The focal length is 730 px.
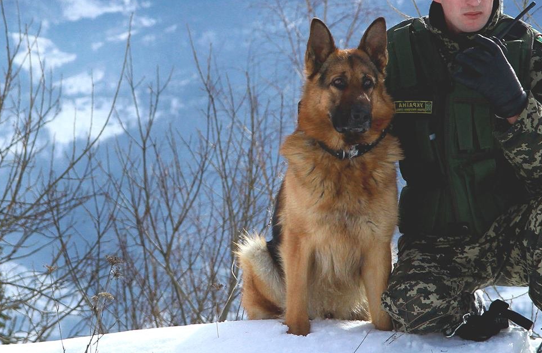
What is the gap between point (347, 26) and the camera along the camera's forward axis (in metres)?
12.1

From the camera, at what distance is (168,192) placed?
38.4 ft

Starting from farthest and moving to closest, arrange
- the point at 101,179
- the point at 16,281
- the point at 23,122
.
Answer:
the point at 101,179, the point at 16,281, the point at 23,122

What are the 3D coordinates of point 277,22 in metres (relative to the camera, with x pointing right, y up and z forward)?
(0.10, 2.64, 12.42)

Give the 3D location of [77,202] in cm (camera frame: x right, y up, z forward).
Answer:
(-308, -42, 1135)

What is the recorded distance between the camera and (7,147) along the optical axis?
9930mm

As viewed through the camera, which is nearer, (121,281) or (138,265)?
(121,281)

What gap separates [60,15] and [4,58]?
203 feet

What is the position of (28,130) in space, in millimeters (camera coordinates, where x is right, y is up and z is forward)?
(-3353, 629, 9746)

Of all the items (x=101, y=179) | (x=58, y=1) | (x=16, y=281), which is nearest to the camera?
(x=16, y=281)

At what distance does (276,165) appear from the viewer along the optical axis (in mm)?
11459

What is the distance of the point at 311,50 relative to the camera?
144 inches

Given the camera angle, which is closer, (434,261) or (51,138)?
(434,261)

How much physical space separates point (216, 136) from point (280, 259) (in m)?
6.75

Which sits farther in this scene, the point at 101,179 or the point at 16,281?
the point at 101,179

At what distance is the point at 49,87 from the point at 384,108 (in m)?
7.13

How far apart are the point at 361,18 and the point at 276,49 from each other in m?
1.31

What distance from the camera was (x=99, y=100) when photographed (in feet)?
115

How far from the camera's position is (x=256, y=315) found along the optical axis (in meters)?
4.27

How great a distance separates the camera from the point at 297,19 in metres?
10.4

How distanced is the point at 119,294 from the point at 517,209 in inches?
331

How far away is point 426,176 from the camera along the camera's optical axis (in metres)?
3.83

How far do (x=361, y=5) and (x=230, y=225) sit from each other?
3861 millimetres
